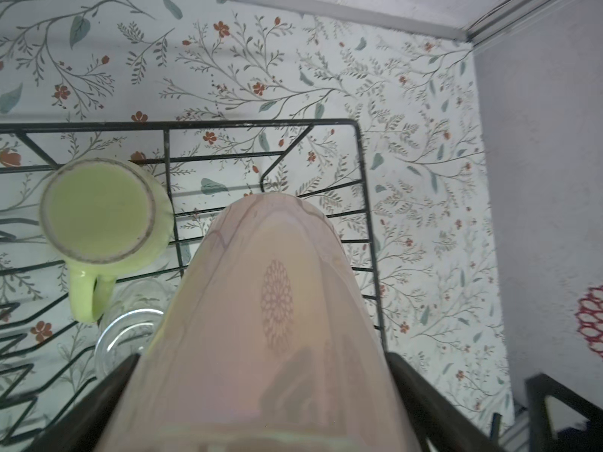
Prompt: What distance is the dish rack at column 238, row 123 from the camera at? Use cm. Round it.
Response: The dish rack at column 238, row 123 appears at a camera distance of 18 centimeters.

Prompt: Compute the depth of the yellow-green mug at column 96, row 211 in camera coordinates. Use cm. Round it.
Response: The yellow-green mug at column 96, row 211 sits 12 centimeters from the camera.

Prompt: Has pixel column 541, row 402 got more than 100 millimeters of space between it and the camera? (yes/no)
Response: Yes

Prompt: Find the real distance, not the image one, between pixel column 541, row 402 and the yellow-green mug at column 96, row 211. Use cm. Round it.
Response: Between pixel column 541, row 402 and the yellow-green mug at column 96, row 211, the distance is 32 centimeters.

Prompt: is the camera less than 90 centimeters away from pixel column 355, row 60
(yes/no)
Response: Yes

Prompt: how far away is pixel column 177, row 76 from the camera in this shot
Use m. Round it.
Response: The distance between the lens and pixel column 177, row 76 is 0.26 meters.

